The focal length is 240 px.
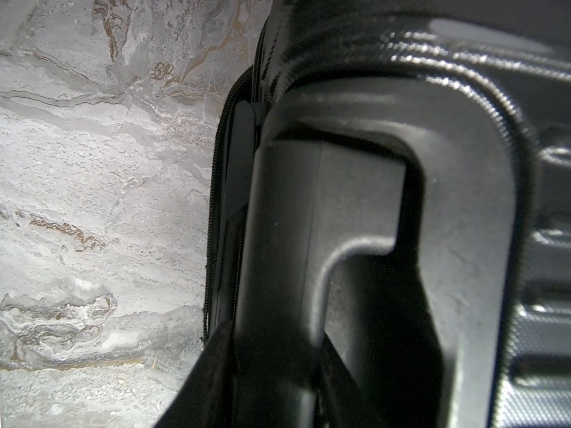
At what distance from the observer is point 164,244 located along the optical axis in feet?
0.799

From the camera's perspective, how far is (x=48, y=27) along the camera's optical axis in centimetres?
21.6

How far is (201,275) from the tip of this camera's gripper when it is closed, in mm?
176

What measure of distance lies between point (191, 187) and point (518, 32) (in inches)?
9.58

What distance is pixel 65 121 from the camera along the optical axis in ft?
0.728

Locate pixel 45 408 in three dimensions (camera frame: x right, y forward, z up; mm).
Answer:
(-234, 227, -178)

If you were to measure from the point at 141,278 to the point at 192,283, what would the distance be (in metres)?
0.051

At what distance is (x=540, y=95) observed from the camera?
0.218ft

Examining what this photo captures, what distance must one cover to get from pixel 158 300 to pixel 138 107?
186 mm

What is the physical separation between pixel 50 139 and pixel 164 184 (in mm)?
114

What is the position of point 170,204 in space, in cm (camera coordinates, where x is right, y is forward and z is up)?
(-12.1, 24.3, 1.0)

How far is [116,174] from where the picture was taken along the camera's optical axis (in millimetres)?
233

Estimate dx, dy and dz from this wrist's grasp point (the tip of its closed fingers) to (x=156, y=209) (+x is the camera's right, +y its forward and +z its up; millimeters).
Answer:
(-129, 144, 52)

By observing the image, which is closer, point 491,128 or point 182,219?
point 491,128

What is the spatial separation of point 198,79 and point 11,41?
176mm

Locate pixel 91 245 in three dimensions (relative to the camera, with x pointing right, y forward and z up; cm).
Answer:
(-19.4, 23.1, -2.9)

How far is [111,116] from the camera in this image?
0.230m

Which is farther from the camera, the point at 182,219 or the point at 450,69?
the point at 182,219

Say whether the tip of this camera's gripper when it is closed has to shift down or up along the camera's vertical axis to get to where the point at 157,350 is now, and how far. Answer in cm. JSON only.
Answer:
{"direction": "down", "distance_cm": 8.5}

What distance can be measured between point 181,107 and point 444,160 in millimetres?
248

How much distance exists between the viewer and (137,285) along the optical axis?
0.788 ft

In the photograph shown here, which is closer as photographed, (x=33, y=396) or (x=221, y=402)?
(x=221, y=402)

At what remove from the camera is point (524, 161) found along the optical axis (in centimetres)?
7.1

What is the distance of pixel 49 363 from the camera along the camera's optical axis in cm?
22.7

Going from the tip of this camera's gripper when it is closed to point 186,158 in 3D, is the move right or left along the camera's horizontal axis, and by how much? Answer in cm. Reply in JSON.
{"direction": "left", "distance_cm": 9.9}
